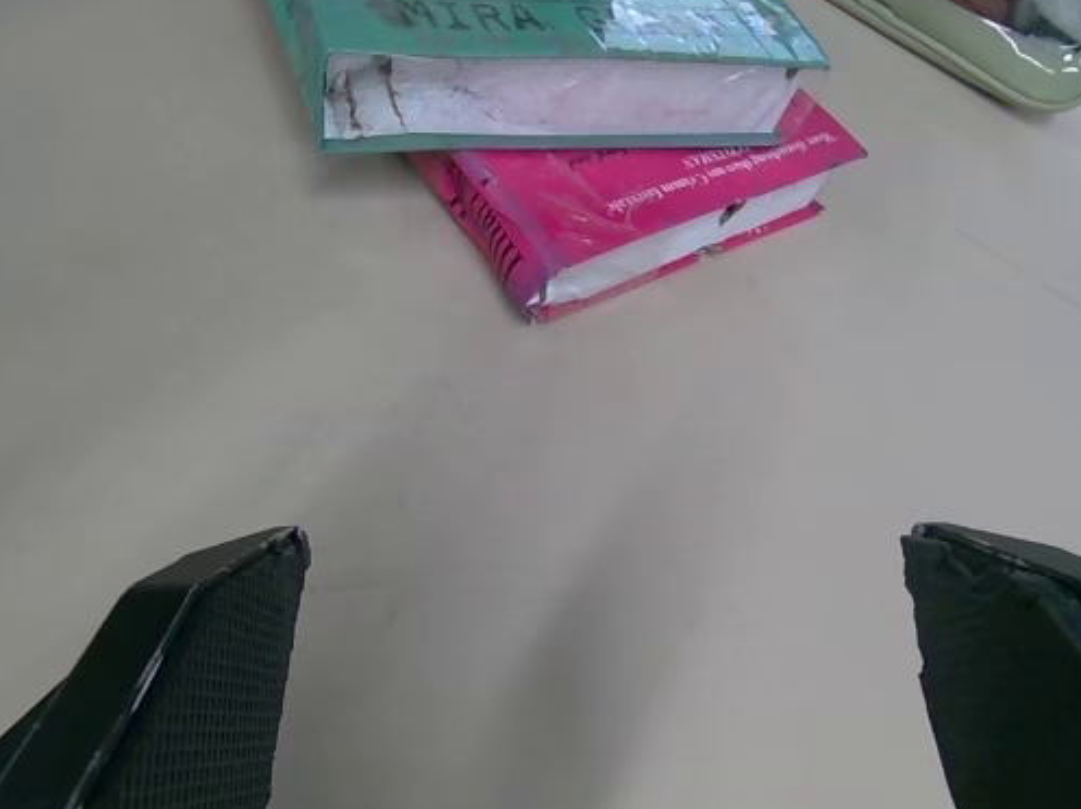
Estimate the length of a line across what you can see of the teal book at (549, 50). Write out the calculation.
Actual span ≈ 16.0 cm
Edge pixels: (288, 50), (821, 50)
Span in pixels = 821 - 288 = 533 px
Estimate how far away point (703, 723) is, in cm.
18.5
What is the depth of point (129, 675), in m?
0.065
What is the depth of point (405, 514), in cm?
19.6
